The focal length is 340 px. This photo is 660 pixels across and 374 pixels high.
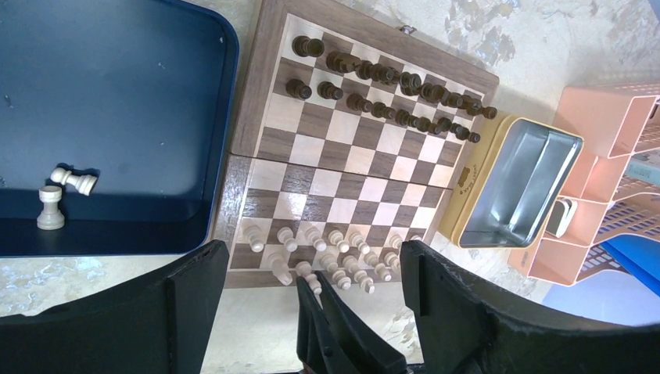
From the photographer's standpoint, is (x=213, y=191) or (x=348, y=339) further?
(x=348, y=339)

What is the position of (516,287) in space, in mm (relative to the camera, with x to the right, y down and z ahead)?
(386, 208, 682)

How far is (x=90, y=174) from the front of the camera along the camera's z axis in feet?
0.886

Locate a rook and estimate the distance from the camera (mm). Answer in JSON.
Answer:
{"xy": [50, 207], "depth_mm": 256}

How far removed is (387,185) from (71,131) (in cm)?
29.1

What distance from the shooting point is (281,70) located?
0.279 m

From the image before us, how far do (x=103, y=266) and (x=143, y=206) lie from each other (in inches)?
2.73

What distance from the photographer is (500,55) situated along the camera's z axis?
41.0 cm

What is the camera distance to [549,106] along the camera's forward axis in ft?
1.607

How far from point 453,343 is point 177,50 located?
0.273 meters

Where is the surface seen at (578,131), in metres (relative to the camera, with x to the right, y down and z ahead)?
(0.362, -0.080, 0.479)

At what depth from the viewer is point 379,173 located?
36.9 centimetres

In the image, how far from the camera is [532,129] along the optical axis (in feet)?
1.589

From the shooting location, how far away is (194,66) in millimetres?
271

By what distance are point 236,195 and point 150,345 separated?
0.748ft

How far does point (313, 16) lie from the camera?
0.273 m

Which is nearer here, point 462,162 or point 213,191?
point 213,191

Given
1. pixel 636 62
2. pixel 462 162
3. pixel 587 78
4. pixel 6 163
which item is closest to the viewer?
pixel 6 163
